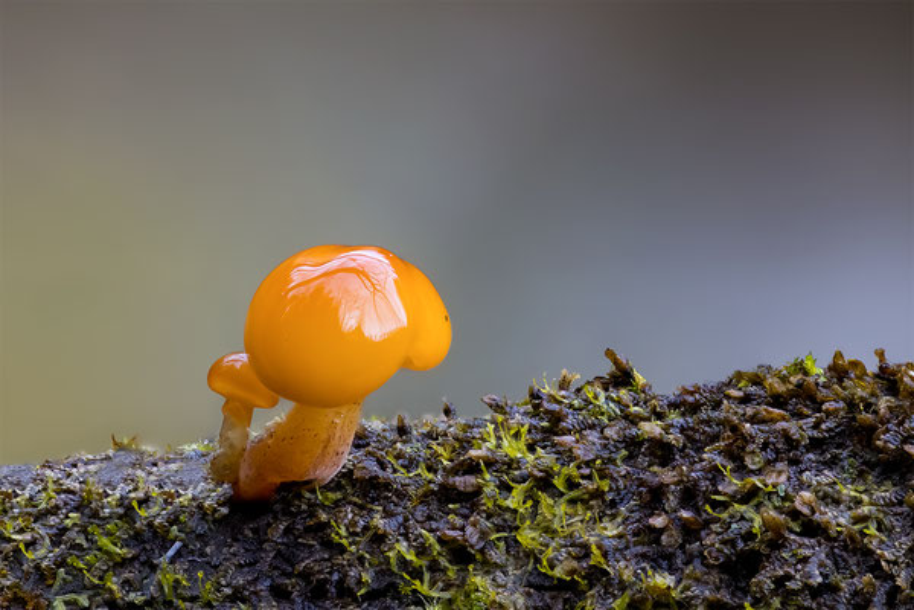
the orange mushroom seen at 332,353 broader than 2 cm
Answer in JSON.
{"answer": false}
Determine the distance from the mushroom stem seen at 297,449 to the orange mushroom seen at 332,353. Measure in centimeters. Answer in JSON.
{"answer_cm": 0.9}
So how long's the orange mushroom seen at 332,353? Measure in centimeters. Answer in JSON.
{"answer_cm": 1.4}
